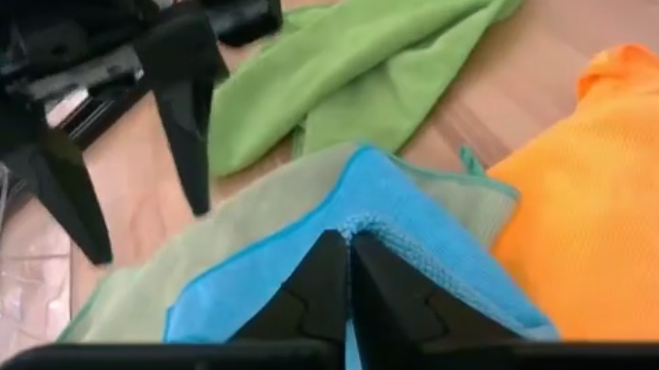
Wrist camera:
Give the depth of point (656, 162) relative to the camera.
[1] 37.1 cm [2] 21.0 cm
2

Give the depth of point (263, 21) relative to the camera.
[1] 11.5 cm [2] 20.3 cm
2

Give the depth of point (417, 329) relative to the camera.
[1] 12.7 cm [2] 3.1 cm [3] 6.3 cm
3

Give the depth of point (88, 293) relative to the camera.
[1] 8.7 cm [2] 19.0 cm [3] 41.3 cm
3

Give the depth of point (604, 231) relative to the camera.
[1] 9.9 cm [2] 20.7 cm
2

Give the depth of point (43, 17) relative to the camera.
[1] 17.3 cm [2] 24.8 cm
1

